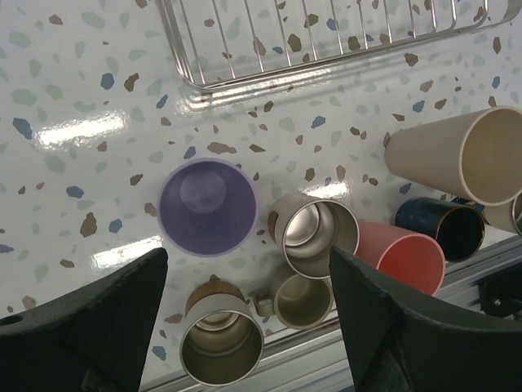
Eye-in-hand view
> Suppose the lavender cup at 207,206 was the goal and the gripper had been traveling to the right as the camera sees it. Has it overshot or stopped short?
(a) overshot (b) stopped short
a
> Starting at the beige metal cup at 222,342 in the picture, which direction, right or left, leads horizontally to the pink cup at 406,255?
(a) right (b) left
a
> Seen from the wrist camera, if the gripper carried a box over to the lavender cup at 207,206, which way would the gripper move, right or left?
(a) right (b) left
b
> Which side of the pink cup at 406,255, right or left in the camera view, faces away from the beige metal cup at 222,342?
(a) right (b) left
a
